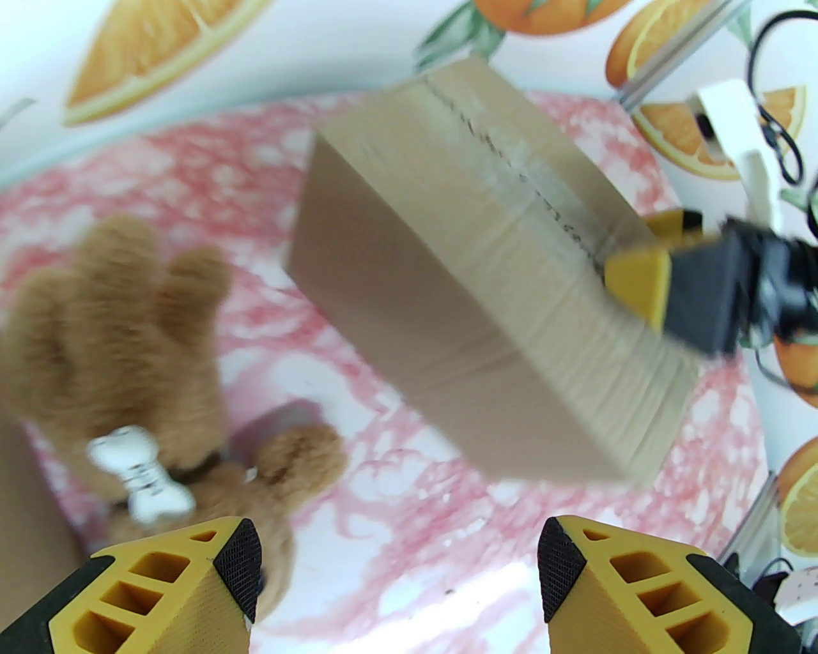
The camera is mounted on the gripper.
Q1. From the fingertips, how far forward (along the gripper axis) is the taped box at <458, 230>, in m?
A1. Still 0.117 m.

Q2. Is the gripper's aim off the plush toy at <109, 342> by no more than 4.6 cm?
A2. no

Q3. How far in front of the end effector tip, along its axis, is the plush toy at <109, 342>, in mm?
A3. Around 76 mm forward.

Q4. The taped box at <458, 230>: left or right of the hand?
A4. Looks like right.

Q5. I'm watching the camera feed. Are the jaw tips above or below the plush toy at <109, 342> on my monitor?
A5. In the picture, the jaw tips are below the plush toy at <109, 342>.

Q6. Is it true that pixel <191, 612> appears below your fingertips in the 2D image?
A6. Yes.

